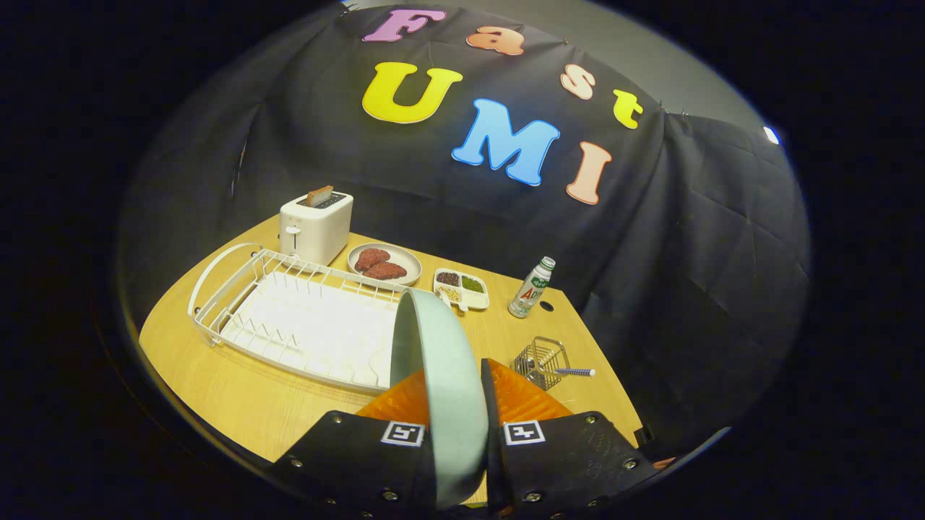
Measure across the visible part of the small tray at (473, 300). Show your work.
Physical size ~ 15.6 cm
Edge pixels: (432, 284), (489, 297)
Size in the image = sqrt((489 - 432)**2 + (297 - 284)**2) = 58 px
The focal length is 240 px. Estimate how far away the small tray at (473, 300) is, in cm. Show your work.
Distance = focal length * physical size / size in the image = 240 * 15.6 / 58 = 64.6 cm
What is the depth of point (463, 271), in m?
0.782
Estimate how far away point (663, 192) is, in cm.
76.3
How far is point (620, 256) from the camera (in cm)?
94.9
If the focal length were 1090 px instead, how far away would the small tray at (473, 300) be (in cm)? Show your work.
Distance = focal length * physical size / size in the image = 1090 * 15.6 / 58 = 293.2 cm
